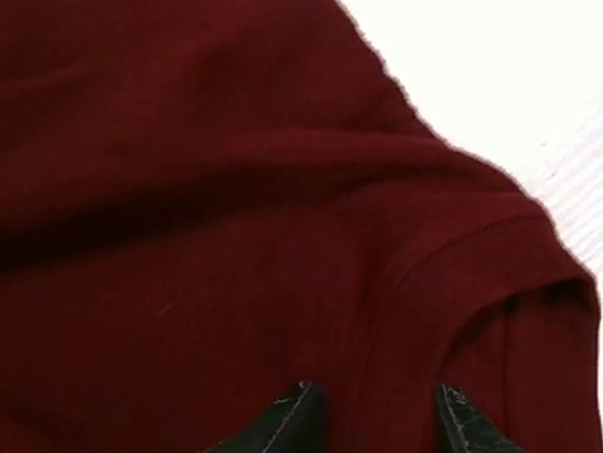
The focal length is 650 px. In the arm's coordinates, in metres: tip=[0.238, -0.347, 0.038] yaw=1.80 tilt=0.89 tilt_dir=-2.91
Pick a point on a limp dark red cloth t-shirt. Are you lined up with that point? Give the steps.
Limp dark red cloth t-shirt: pixel (160, 201)
Going straight down, the gripper lands at: (374, 392)
Error right in the picture ≈ -0.049 m
Error up in the picture ≈ 0.045 m
Picture right, in the arm's axes = (cos(yaw), sin(yaw)) = (cos(1.80), sin(1.80)) = (-0.227, 0.974)
Picture up, in the arm's axes = (-sin(yaw), cos(yaw)) = (-0.974, -0.227)
Move = error right × picture right + error up × picture up = -0.049 × (-0.227, 0.974) + 0.045 × (-0.974, -0.227) = (-0.033, -0.058) m
Goal = tip + move = (0.238, -0.347) + (-0.033, -0.058) = (0.205, -0.405) m
Length of the move = √((-0.033)² + (-0.058)²) = 0.067 m
Lined up (within 0.02 m)? 0.067 ≥ 0.02, so no
